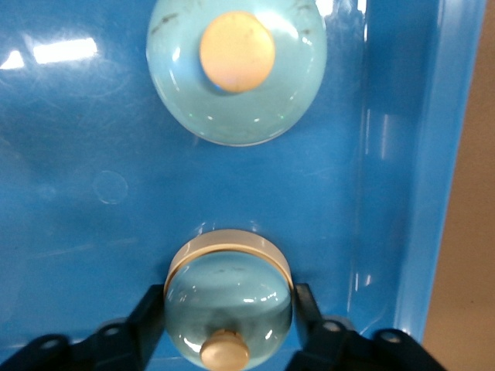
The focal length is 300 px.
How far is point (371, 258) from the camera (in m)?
0.138
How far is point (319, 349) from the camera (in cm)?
9.5
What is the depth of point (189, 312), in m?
0.122
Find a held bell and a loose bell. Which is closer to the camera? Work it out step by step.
Held bell: at (229, 282), depth ≈ 12.2 cm
Loose bell: at (236, 73), depth ≈ 7.9 cm
Compare the depths: 7.9 < 12.2
Answer: loose bell
